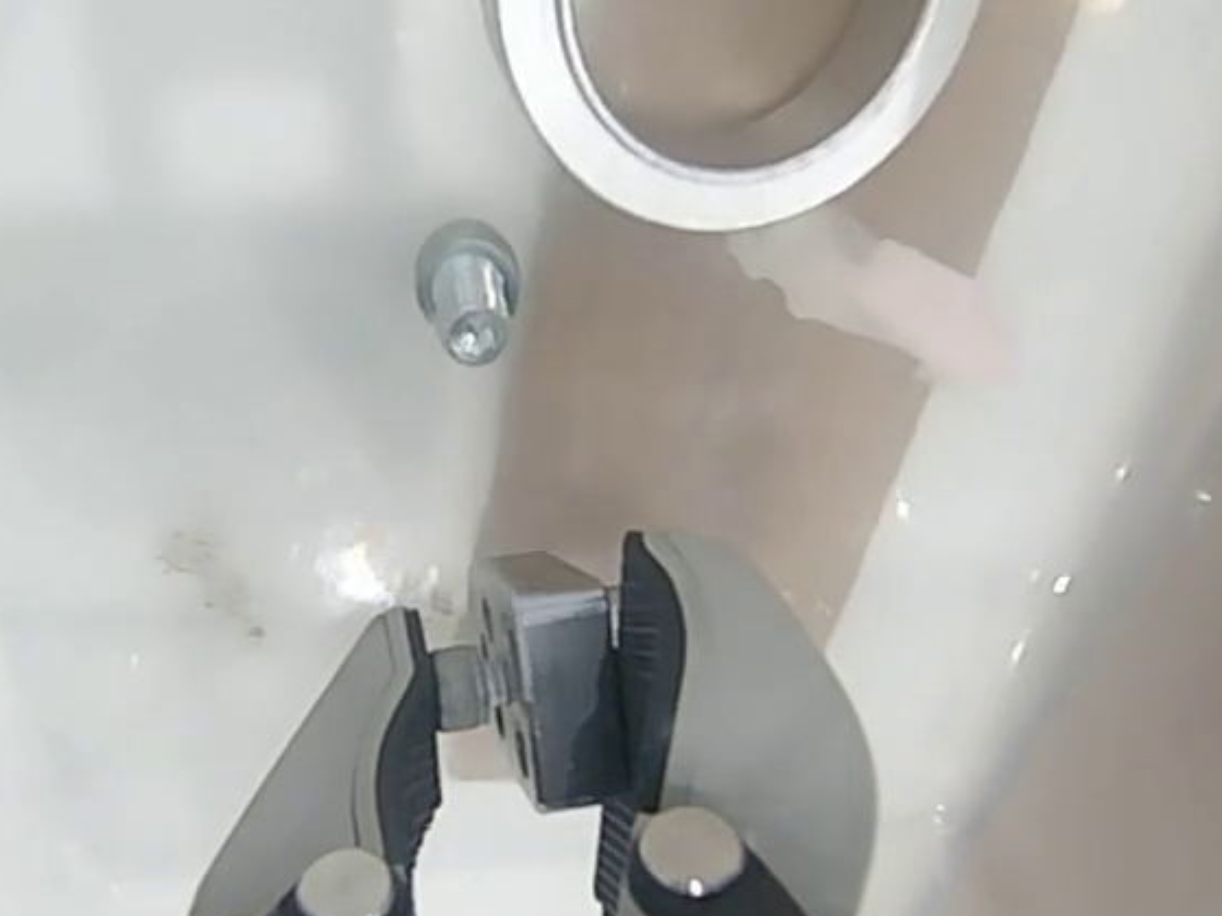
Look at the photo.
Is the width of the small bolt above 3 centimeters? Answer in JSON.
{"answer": false}
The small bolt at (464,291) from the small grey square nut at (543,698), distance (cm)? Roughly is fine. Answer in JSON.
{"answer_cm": 5}
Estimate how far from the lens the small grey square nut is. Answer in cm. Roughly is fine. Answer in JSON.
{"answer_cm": 12}
